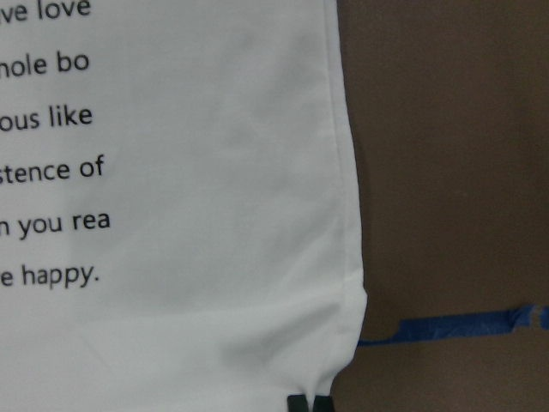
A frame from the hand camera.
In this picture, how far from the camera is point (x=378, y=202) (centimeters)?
Approximately 16.9 centimeters
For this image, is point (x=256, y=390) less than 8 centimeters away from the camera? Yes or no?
No
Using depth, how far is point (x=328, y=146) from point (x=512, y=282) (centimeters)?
Approximately 9.7 centimeters
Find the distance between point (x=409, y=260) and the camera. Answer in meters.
Approximately 0.170 meters
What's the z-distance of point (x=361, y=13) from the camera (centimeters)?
Approximately 16.5 centimeters
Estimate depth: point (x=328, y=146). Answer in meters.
Approximately 0.166 meters
